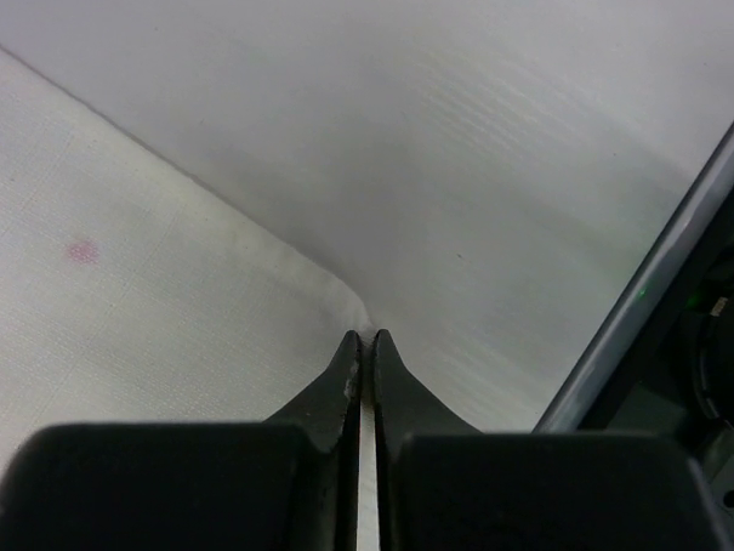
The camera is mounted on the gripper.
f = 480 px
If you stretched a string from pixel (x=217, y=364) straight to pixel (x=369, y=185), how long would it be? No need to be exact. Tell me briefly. Just about 74 millimeters.
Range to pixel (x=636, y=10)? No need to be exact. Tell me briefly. 153 millimeters or so.
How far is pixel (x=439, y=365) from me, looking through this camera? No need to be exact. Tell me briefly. I'd estimate 156 millimeters.
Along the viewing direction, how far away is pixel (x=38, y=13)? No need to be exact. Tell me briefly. 137 millimeters, roughly.
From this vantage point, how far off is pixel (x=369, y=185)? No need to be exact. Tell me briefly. 150 millimeters, roughly.
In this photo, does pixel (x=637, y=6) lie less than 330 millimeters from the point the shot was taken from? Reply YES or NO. YES
